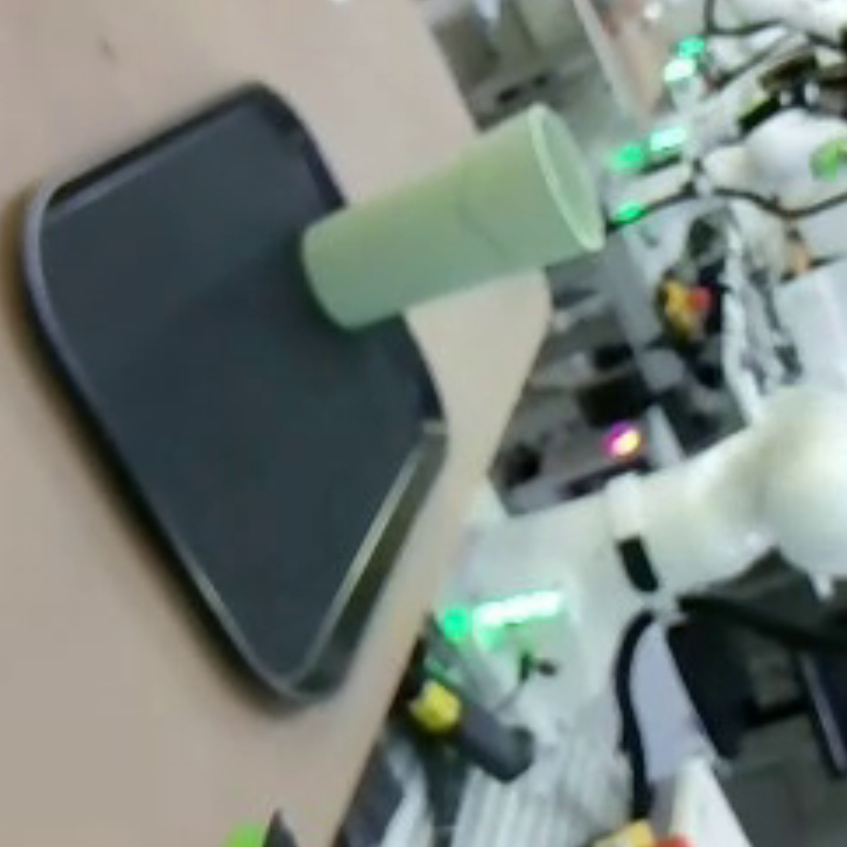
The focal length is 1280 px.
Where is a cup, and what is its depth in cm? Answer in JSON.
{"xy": [512, 204], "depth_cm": 68.3}
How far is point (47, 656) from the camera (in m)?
0.426
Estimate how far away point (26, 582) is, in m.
0.430
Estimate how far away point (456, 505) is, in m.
0.812
